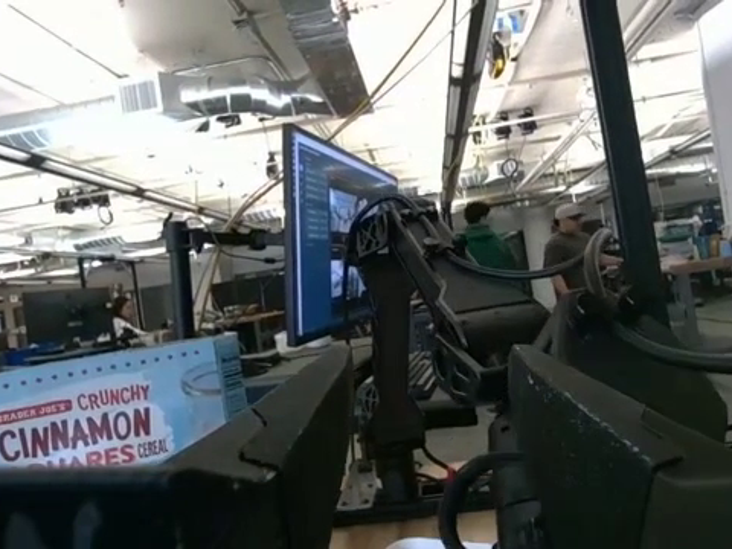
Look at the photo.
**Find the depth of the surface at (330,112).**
391.2 cm

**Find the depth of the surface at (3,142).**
325.1 cm

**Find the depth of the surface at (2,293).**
470.0 cm

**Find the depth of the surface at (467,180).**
517.8 cm

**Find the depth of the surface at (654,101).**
433.2 cm

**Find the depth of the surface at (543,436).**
8.6 cm

